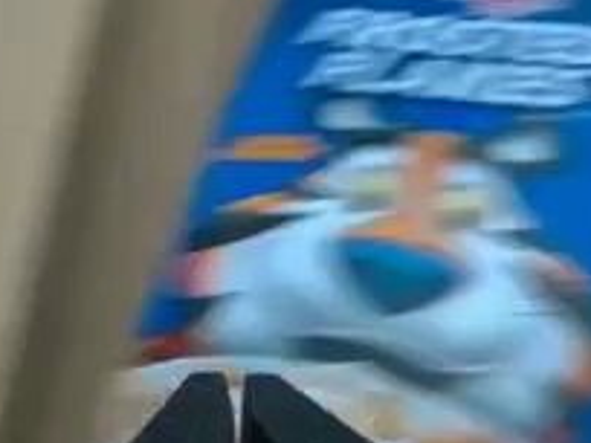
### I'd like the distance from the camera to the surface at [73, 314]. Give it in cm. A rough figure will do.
19cm

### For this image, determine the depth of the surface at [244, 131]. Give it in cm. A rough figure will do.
16cm

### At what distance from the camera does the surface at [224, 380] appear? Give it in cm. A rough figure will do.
10cm

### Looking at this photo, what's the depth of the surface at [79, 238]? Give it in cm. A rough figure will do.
20cm

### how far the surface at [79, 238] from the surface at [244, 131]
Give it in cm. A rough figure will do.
6cm

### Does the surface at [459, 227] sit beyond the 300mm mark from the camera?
no

